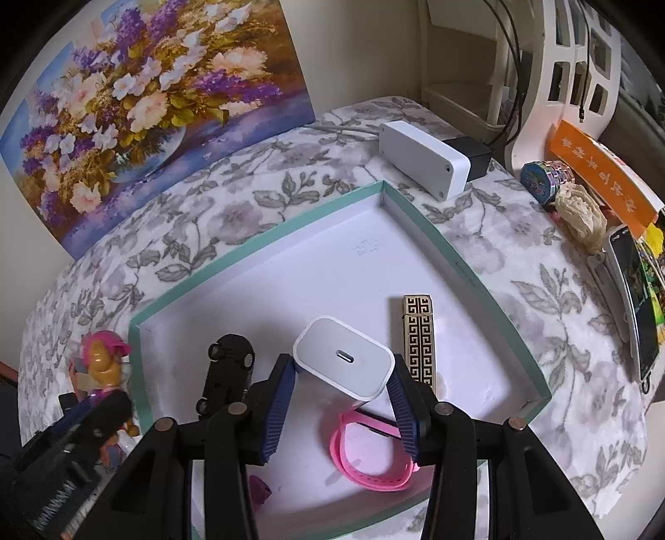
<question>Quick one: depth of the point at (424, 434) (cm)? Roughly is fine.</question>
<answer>Looks like 7 centimeters.</answer>
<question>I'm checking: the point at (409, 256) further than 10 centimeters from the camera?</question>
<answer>yep</answer>
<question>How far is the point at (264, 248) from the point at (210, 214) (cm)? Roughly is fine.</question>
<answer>Approximately 12 centimeters.</answer>
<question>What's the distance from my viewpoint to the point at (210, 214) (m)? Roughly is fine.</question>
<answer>Looks like 0.28 meters.</answer>
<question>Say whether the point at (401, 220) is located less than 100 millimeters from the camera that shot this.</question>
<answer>nope</answer>
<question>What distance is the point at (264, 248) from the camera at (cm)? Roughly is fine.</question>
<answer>22 centimeters or so.</answer>
